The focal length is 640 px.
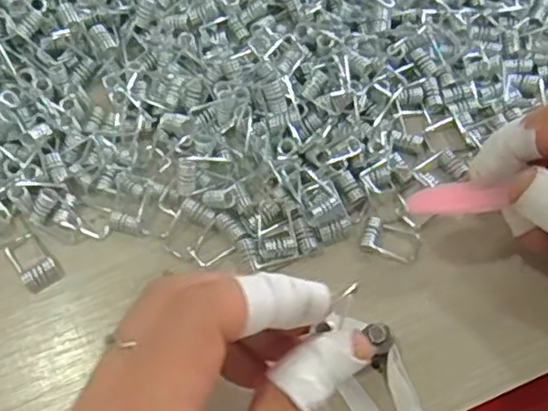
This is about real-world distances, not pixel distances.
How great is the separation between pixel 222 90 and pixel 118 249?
8.0 cm

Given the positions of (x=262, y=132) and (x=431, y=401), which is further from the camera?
(x=262, y=132)

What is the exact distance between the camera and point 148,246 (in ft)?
0.858

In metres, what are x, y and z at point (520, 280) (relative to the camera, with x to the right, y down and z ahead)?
(0.098, 0.030, 0.253)

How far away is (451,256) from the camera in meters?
0.257

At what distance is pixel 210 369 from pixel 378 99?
161 millimetres

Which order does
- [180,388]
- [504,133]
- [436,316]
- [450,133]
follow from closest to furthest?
[180,388] → [504,133] → [436,316] → [450,133]

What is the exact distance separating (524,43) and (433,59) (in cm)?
4.4

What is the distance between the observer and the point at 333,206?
252 mm

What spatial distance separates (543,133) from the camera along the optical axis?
213mm

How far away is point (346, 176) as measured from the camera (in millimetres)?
261

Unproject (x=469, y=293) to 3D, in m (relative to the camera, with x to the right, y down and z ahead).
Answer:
(0.077, 0.034, 0.251)

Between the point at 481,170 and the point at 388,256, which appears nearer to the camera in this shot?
the point at 481,170

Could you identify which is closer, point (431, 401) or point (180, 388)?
point (180, 388)

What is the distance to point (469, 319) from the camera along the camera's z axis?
246mm

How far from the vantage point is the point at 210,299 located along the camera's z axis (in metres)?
0.159

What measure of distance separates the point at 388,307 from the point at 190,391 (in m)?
0.116

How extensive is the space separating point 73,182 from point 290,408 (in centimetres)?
14.2

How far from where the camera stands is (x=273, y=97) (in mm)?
267

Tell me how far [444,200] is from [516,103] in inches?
3.06

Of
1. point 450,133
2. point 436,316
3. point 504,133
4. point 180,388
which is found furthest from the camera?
point 450,133

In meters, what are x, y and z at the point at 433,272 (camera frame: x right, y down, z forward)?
(0.063, 0.027, 0.255)

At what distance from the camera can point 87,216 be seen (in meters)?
0.266
